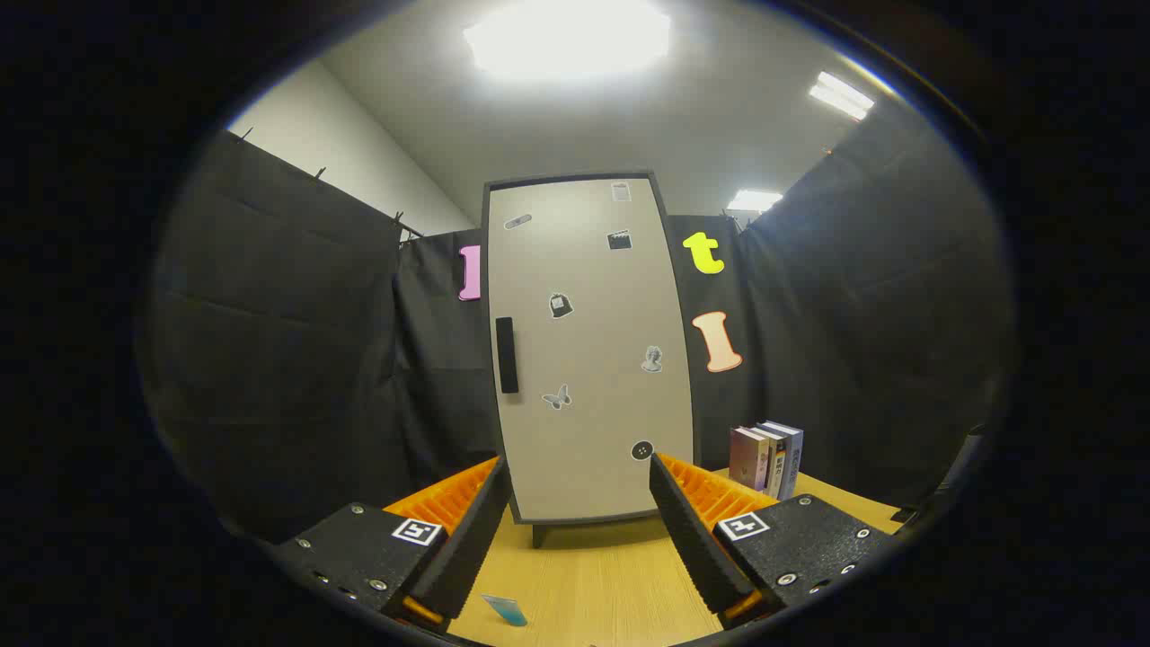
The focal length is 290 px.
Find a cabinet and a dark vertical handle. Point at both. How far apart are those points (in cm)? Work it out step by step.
Cabinet: at (588, 350), depth ≈ 51.7 cm
Dark vertical handle: at (507, 354), depth ≈ 49.8 cm
Gap across the image ≈ 14.2 cm
Depth gap = 51.7 - 49.8 = 1.9 cm
Straight-line distance = sqrt(gap across the image^2 + depth gap^2) = sqrt(14.2^2 + 1.9^2) = 14.3 cm
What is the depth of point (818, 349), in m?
0.778
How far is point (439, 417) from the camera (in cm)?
116.1
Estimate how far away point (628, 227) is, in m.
0.539
